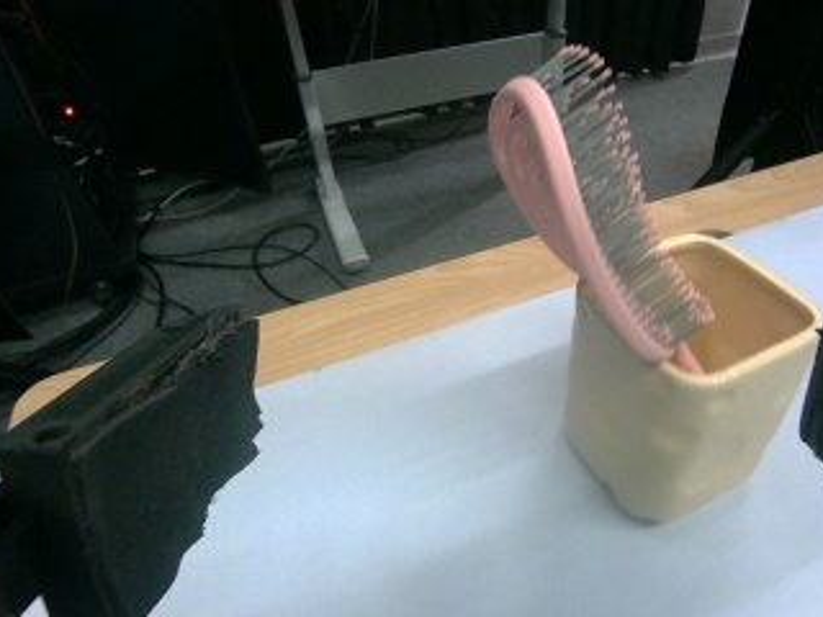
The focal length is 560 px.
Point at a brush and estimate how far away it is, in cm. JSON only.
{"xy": [564, 155], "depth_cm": 15.6}
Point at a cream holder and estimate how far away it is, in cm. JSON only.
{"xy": [669, 430], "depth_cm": 22.5}
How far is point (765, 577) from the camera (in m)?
0.257
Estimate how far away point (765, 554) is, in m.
0.265
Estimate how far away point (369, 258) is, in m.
1.522
